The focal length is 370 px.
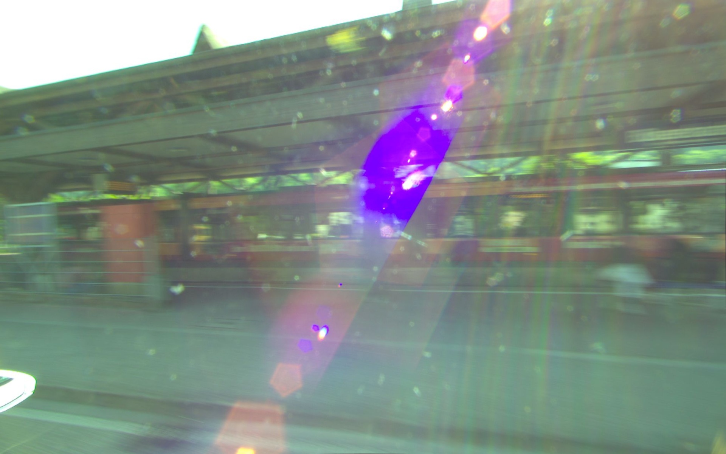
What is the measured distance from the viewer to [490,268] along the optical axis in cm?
1198

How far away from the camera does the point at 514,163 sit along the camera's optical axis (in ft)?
62.1

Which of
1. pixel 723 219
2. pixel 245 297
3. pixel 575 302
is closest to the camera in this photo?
pixel 575 302

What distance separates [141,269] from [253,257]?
31.4 ft

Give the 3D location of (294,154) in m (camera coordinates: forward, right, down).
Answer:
(8.74, -1.63, -1.79)

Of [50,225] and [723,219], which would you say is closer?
[50,225]

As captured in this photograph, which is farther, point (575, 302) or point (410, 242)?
point (410, 242)

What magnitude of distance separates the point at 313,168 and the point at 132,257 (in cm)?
1537

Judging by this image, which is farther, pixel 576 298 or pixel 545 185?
pixel 545 185

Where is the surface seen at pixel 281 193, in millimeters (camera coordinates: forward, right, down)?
(16486, -3626, -1711)

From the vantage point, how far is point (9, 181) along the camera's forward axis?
1045cm

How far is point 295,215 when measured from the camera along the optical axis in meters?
17.0

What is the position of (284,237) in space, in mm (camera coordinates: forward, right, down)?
(16511, -3521, 147)

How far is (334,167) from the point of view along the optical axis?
71.3ft

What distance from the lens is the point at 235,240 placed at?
56.6 feet

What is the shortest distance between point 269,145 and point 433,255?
8856 mm

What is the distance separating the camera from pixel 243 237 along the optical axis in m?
17.1

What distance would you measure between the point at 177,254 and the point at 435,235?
41.1ft

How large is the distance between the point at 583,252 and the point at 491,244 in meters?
3.12

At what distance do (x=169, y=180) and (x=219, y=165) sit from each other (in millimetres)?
18304

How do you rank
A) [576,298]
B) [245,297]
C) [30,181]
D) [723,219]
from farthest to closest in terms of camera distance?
[723,219]
[30,181]
[245,297]
[576,298]

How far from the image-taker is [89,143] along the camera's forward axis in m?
6.81

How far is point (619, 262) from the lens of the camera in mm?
6285
